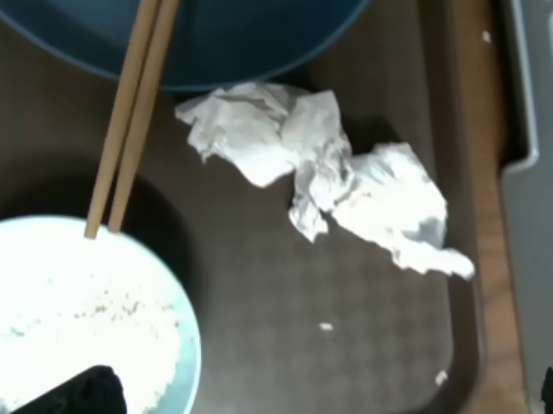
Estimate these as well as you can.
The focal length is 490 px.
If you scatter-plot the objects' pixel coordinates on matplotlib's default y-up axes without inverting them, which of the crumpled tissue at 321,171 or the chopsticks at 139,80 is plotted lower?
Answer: The chopsticks.
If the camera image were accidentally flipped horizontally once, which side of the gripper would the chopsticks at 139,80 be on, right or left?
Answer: Right.
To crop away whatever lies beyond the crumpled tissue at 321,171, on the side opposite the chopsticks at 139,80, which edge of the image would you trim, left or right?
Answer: Right.
